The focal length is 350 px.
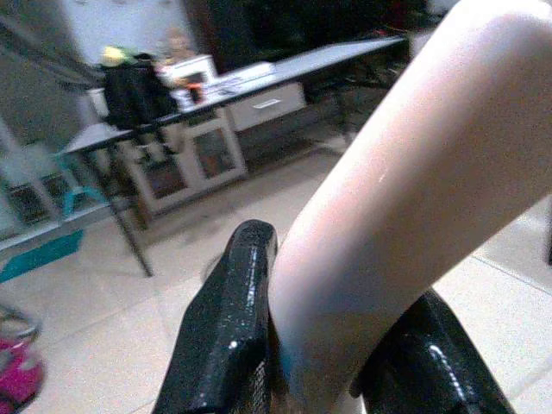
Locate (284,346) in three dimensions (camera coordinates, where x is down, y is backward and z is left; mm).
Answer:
(25, -61, -2)

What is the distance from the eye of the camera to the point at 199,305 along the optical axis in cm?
6.2

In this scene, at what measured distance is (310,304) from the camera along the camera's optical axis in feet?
0.193

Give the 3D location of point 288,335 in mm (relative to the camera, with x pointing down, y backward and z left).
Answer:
(23, -61, -2)

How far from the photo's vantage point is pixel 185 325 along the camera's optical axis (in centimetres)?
6.0

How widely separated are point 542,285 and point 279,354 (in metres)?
1.227

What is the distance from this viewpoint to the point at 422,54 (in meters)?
0.067

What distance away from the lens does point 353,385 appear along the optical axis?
75 millimetres

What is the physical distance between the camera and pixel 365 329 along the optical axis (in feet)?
0.195

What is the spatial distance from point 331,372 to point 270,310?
0.65 inches

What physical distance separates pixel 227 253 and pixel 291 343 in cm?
2.5

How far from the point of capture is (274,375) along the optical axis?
62 mm

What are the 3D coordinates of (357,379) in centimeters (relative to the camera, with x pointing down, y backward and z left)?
(3.5, -7.0, -1.6)

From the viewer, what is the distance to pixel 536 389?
2.661ft

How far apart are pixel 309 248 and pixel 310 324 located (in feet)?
0.043

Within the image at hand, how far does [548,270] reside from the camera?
102.8 cm

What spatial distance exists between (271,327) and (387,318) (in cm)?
2.0
